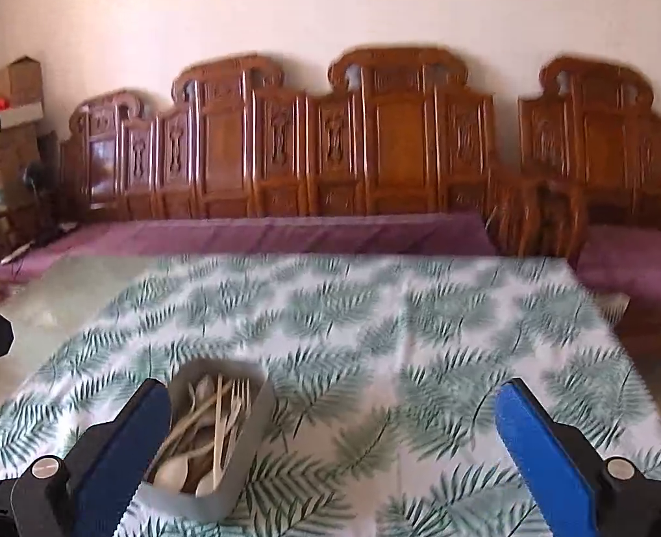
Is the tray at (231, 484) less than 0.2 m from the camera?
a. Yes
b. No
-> b. No
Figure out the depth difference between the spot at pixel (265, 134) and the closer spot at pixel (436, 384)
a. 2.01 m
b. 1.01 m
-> b. 1.01 m
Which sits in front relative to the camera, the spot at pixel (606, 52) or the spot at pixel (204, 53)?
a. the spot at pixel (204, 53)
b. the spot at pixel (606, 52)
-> b. the spot at pixel (606, 52)
